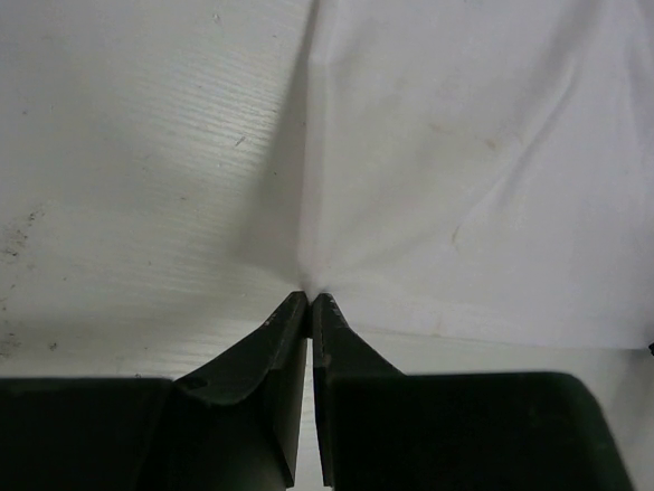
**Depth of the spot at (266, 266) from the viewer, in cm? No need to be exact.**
roughly 19 centimeters

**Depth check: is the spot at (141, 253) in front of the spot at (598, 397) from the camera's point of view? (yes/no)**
yes

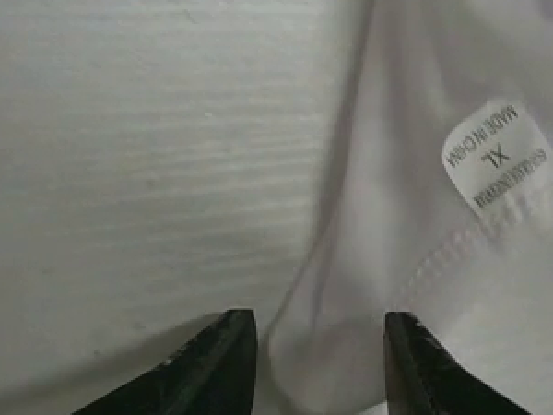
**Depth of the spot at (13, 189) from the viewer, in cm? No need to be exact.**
roughly 14 centimeters

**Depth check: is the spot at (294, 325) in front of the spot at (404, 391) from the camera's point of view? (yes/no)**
no

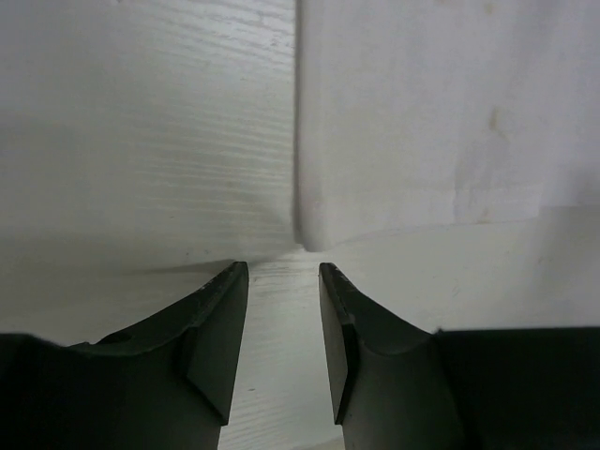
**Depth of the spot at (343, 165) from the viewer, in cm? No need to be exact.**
roughly 16 centimeters

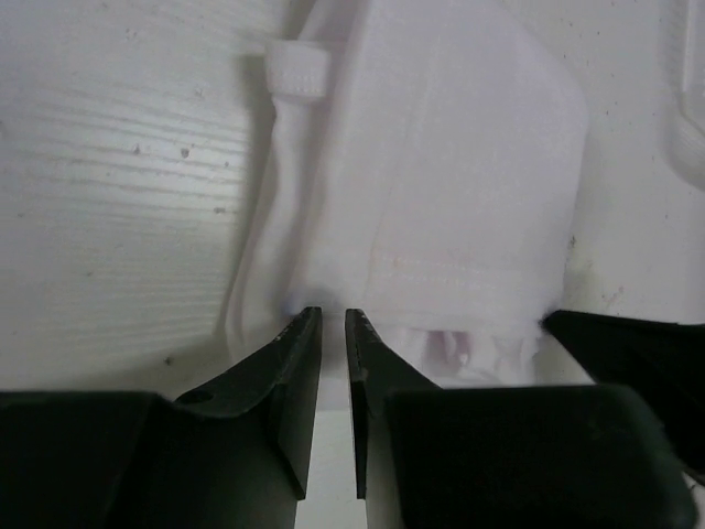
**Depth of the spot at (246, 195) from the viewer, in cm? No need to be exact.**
roughly 14 centimeters

